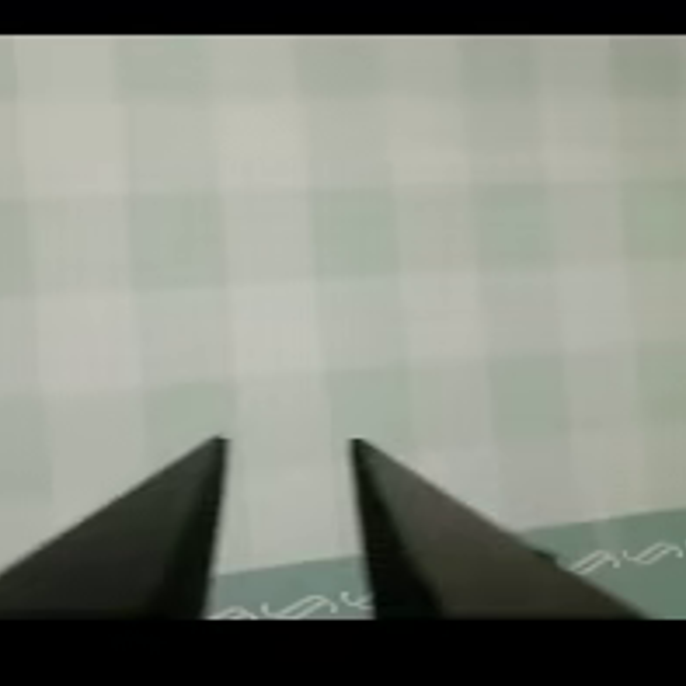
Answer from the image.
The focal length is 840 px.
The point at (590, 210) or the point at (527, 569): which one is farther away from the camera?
point at (590, 210)

